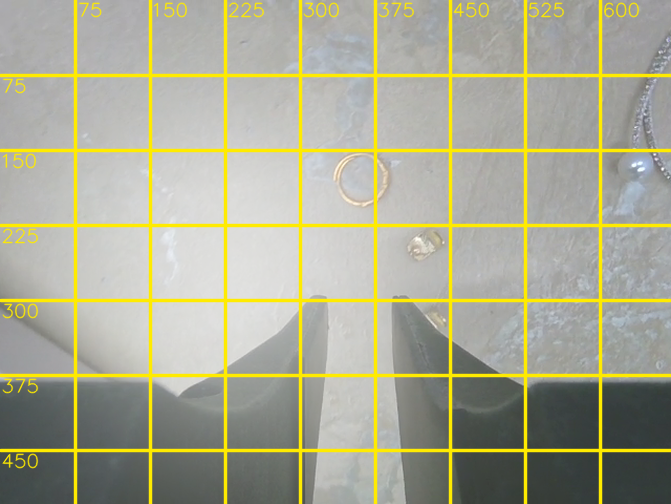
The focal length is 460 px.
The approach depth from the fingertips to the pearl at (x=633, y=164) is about 5.1 cm.
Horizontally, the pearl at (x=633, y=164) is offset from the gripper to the right.
